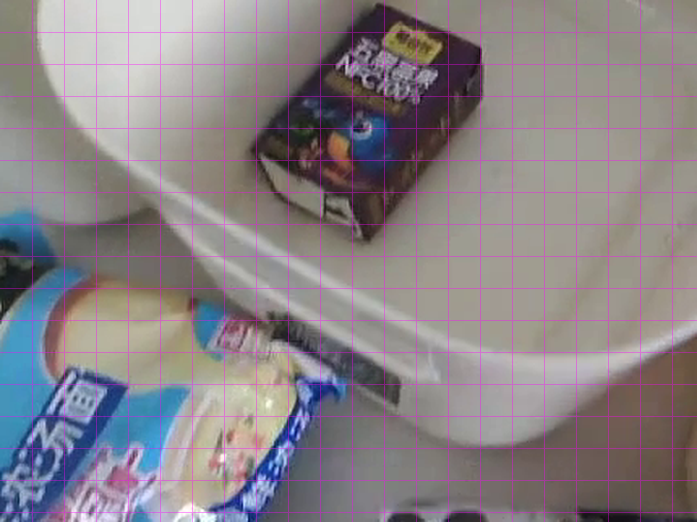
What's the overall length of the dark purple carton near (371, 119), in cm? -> 9.1
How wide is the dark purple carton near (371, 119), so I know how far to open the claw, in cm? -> 5.5
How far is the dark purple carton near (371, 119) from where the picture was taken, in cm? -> 30.4
